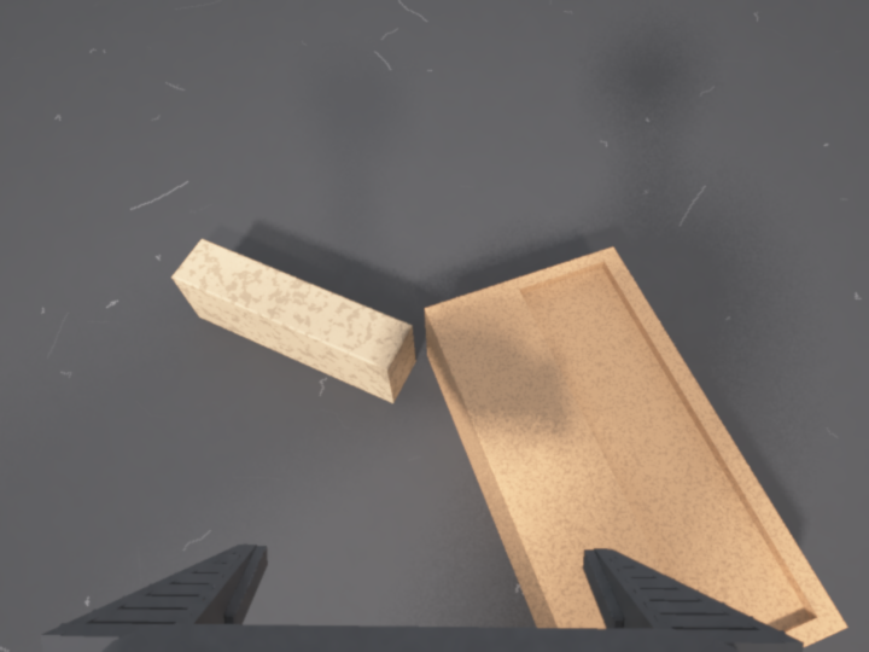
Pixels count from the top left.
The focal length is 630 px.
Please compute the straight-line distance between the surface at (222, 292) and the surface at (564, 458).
roughly 165 millimeters

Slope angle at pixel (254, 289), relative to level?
roughly 0 deg

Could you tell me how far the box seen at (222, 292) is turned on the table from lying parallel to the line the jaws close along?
roughly 25 deg

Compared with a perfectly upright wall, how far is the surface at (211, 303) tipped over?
roughly 0 deg

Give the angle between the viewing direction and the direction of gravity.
roughly 28 deg

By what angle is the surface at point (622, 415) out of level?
roughly 0 deg

